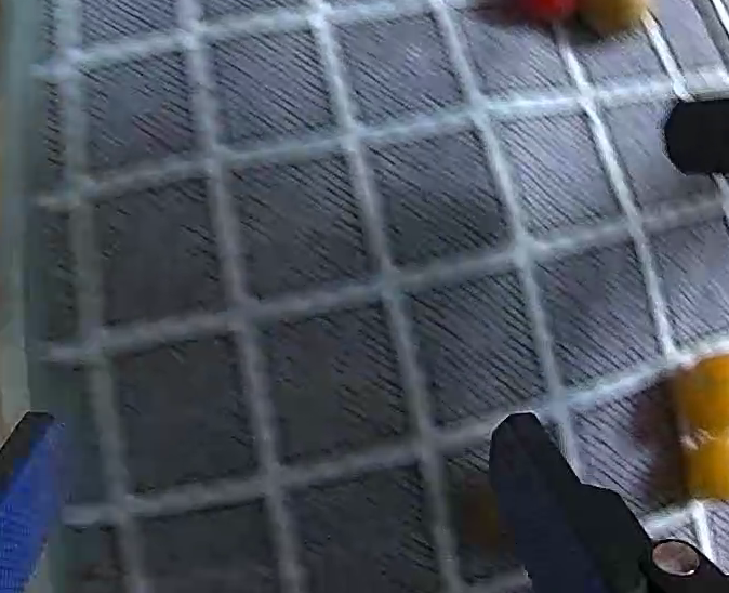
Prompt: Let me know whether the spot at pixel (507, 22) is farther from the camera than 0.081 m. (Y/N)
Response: Y

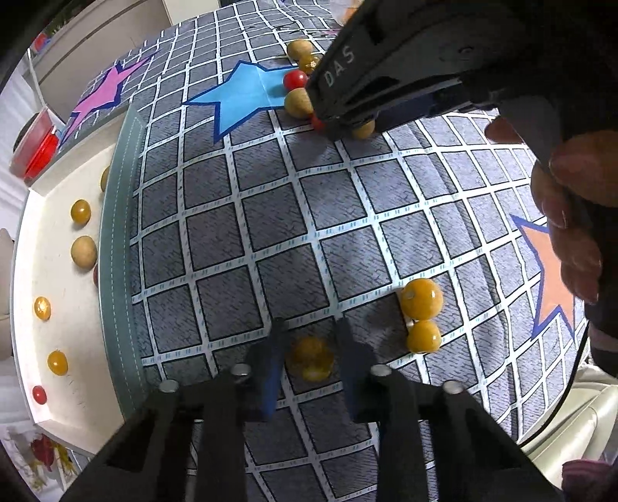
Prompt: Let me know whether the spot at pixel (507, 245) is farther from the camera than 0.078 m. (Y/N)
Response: Y

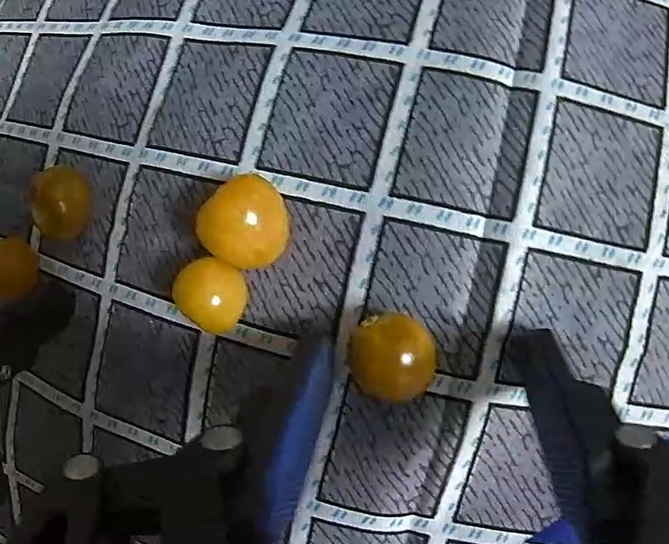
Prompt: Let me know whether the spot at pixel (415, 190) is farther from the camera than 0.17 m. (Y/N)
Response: N

